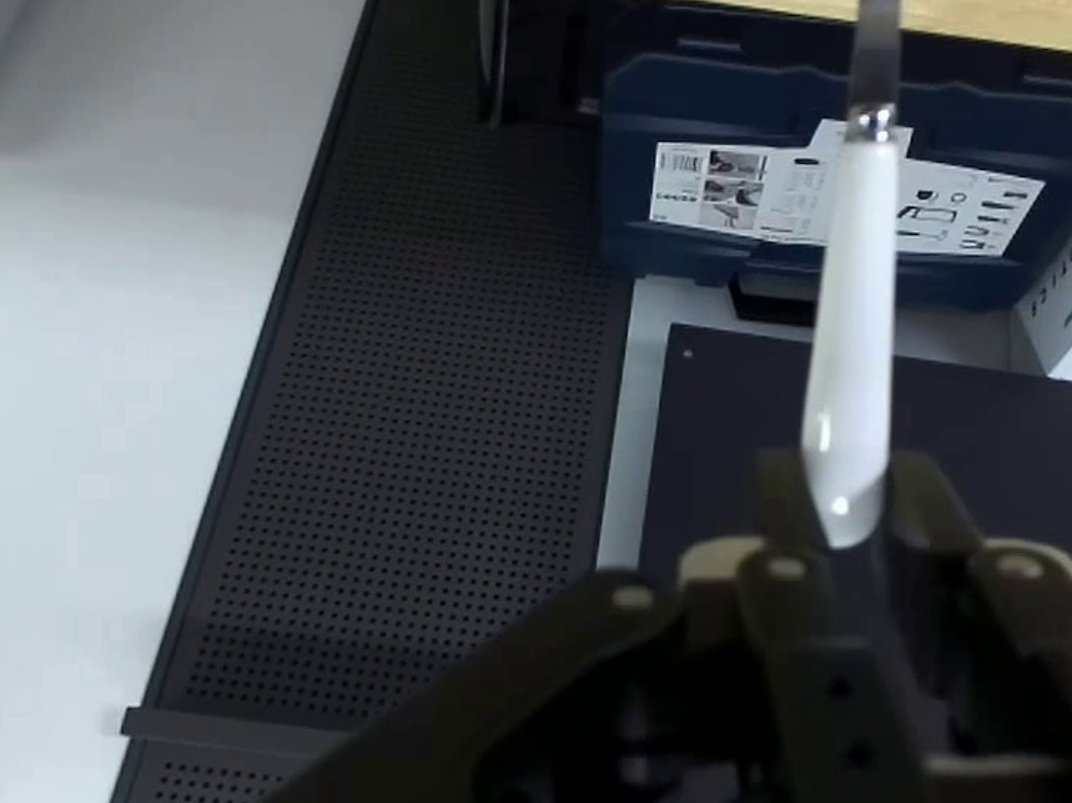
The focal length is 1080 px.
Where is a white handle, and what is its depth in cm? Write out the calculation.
Location: (846, 394)
Endpoints: (841, 548), (857, 141)
Span in pixels = sqrt((857 - 841)^2 + (548 - 141)^2) = 407 px
Real span ≈ 5.9 cm
Distance from the camera = focal length * real span / span in pixels = 1080 * 5.9 / 407 = 15.7 cm
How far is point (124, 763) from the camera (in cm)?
77.6
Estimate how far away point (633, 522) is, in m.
0.887
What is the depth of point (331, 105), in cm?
103.9
